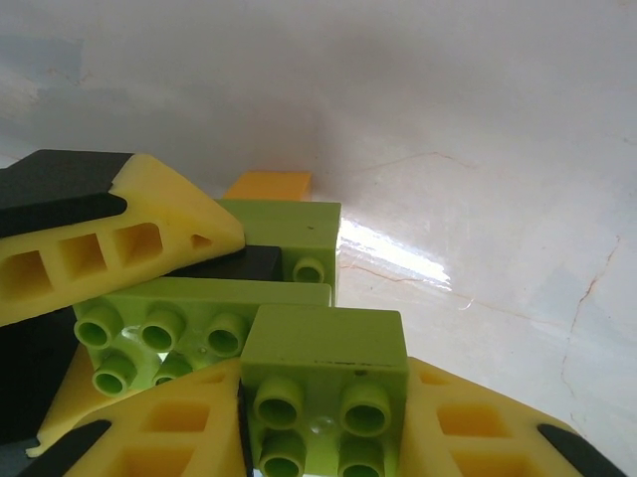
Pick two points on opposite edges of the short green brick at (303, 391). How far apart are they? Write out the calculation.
Physical size ≈ 3.1 cm
Edges: (245, 391), (406, 391)
Apparent size = 406 − 245 = 161 px
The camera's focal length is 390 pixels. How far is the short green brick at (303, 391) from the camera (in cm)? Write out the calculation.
Depth = focal length × physical size ÷ apparent size = 390 × 3.1 ÷ 161 = 7.5 cm
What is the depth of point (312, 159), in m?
0.18
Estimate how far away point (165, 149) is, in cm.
18.8
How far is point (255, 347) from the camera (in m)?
0.07
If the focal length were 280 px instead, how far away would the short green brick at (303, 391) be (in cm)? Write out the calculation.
Depth = focal length × physical size ÷ apparent size = 280 × 3.1 ÷ 161 = 5.4 cm
